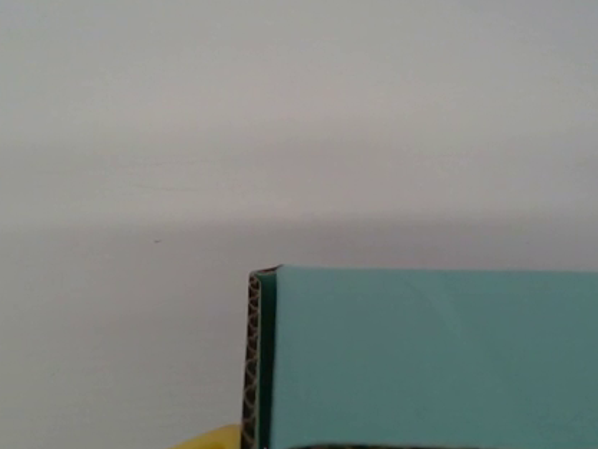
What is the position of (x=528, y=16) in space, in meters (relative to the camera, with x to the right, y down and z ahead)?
(0.172, -0.156, 0.435)

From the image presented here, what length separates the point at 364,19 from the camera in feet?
1.310

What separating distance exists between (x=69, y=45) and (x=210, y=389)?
0.230 m

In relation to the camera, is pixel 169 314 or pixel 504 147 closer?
pixel 169 314

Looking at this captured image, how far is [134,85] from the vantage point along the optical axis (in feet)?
1.063

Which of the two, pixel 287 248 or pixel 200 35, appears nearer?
pixel 287 248

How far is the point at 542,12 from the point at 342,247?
11.35 inches

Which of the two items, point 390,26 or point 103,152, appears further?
point 390,26

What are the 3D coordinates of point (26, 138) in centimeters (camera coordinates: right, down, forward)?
(-14.3, -4.5, 28.9)

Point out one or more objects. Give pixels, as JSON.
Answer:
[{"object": "paper box", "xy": [492, 347]}]

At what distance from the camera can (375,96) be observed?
1.155 feet

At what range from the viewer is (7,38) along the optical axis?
1.083 ft

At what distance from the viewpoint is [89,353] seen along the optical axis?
8.97 inches

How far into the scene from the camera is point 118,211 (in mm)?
272

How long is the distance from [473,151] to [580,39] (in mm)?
167

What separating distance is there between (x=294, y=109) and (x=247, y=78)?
0.037 meters

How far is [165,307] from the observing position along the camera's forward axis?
0.806 ft

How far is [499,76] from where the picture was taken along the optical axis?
0.386m
